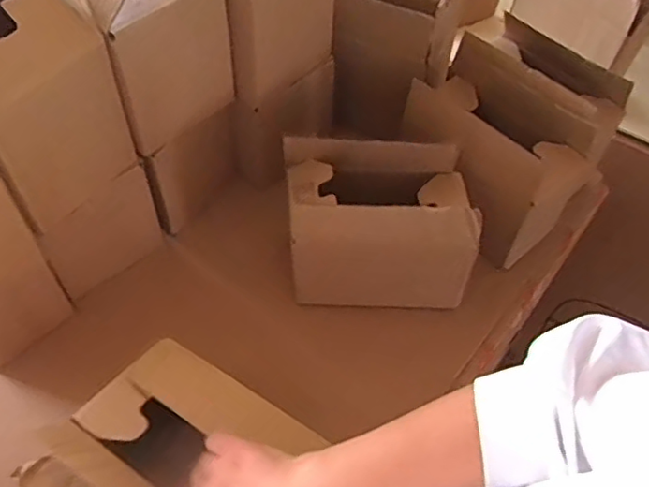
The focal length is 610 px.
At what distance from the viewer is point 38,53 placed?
19.78 inches

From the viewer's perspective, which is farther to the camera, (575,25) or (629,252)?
(629,252)

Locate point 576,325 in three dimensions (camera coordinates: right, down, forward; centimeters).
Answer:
(17.0, 5.5, 40.9)

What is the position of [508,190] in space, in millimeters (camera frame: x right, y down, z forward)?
(212, -61, 695)

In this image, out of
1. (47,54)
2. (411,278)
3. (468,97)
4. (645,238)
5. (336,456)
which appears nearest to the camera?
(336,456)

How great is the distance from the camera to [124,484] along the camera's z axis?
1.487 feet

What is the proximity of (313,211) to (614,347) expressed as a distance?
12.12 inches

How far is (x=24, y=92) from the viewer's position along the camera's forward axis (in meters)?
0.51

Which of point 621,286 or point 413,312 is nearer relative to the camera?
point 413,312

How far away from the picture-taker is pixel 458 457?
0.42m

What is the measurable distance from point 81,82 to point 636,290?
3.237ft

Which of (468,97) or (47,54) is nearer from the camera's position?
(47,54)

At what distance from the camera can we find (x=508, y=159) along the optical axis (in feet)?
2.18

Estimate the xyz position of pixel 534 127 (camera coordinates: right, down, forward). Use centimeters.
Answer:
(25.1, -13.8, 72.5)

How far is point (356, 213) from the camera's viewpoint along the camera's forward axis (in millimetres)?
597

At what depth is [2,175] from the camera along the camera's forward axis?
0.51 meters

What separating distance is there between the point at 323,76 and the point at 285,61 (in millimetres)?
96

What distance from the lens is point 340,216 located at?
1.980 ft

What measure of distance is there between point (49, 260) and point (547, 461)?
1.701ft

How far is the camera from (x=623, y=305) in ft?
3.69

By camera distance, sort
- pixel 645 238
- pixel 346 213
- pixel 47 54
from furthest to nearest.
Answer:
pixel 645 238 > pixel 346 213 > pixel 47 54

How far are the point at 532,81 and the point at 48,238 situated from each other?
1.830ft

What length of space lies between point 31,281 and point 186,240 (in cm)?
20.4
